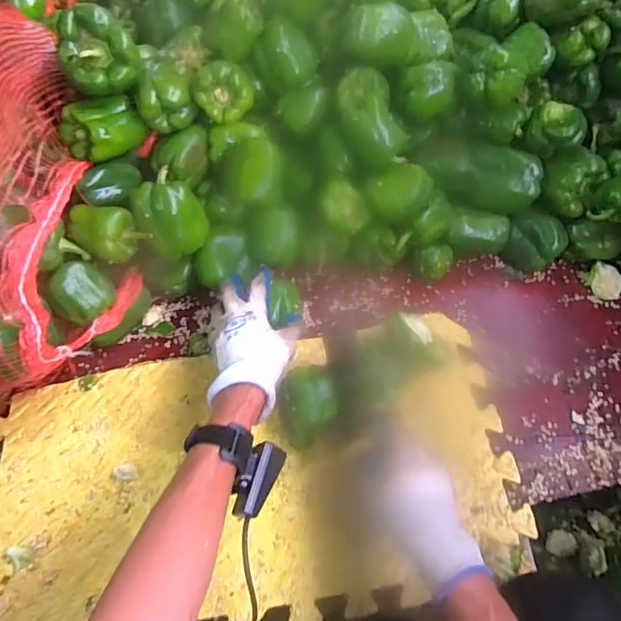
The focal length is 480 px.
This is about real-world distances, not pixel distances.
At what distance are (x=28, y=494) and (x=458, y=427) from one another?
1.597 feet

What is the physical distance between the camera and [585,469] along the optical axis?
1.762ft

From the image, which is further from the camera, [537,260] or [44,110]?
[537,260]

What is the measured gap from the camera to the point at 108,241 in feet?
1.882

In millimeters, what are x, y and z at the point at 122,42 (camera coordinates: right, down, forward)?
(-209, -297, 541)

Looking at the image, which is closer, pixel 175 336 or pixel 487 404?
pixel 487 404

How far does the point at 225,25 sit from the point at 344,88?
0.511 ft

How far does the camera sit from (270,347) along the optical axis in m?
0.506

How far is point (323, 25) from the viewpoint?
59.3 cm

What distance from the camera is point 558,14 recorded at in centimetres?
57.2

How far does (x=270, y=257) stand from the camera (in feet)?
2.125

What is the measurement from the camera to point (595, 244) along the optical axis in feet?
2.102

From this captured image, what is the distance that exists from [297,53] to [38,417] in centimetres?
54.2

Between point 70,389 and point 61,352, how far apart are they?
0.116 metres

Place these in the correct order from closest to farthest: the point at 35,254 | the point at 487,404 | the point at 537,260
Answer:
the point at 35,254 < the point at 487,404 < the point at 537,260

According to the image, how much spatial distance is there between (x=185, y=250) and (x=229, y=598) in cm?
38.8

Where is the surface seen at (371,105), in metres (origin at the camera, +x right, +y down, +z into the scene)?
(0.069, -0.231, 0.547)

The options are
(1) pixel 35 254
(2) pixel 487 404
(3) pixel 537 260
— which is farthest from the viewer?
(3) pixel 537 260

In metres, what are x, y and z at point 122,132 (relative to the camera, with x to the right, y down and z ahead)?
(-0.223, -0.212, 0.578)

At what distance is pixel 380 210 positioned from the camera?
0.594m

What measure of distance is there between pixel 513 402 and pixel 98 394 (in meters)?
0.505

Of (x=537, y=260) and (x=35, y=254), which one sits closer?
(x=35, y=254)

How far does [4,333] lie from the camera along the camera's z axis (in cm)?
44.7
